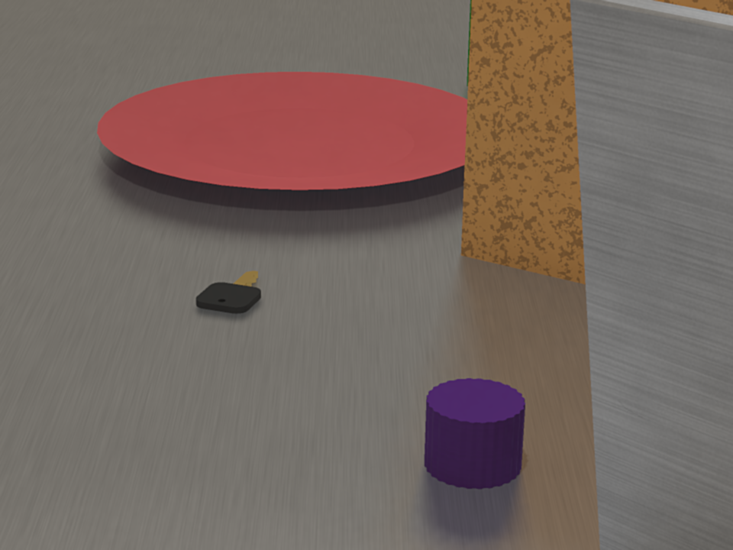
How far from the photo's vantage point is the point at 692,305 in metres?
0.474

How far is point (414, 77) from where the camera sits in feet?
3.950

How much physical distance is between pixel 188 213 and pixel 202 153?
0.327 feet

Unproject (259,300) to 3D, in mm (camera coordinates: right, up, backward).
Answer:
(-54, -13, -802)

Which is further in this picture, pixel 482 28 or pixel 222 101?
pixel 222 101

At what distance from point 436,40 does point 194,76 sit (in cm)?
22.6

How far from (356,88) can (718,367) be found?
680 mm

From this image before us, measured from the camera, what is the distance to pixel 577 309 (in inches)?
31.41

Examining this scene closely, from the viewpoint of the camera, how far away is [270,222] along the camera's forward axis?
2.974 feet

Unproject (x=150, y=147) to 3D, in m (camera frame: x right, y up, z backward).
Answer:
(-0.136, 0.080, -0.995)

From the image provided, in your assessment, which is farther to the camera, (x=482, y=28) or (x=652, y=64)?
(x=482, y=28)

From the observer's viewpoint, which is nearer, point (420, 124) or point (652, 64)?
point (652, 64)

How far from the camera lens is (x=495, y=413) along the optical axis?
2.054ft

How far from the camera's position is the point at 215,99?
43.41 inches

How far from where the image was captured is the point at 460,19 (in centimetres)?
138.5

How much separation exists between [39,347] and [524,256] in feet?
0.859

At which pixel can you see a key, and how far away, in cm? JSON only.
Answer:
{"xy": [230, 295], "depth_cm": 79.9}

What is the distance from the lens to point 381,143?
40.73 inches
